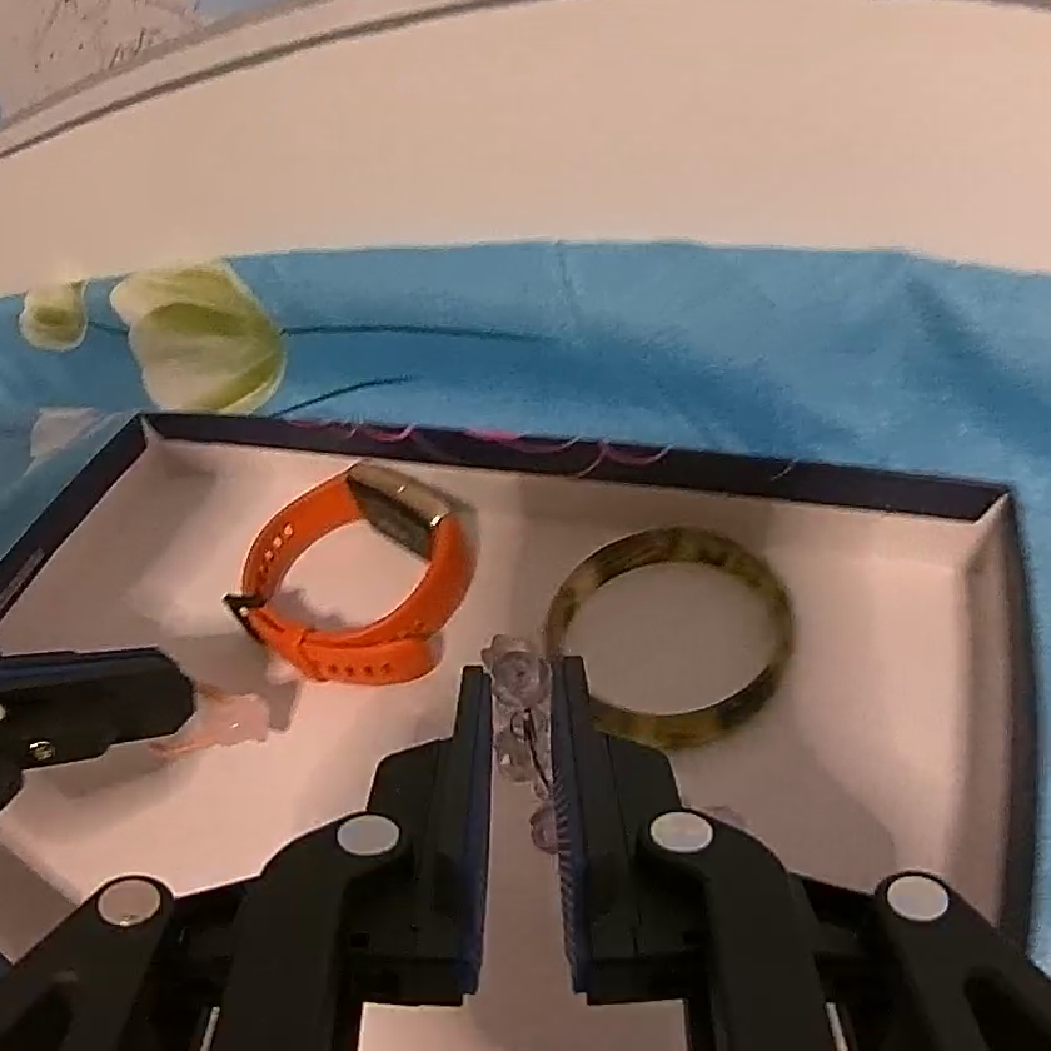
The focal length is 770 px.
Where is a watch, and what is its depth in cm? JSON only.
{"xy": [388, 652], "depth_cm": 18.7}
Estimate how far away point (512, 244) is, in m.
0.280
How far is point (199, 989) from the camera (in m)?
0.061
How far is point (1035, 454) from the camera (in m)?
0.210
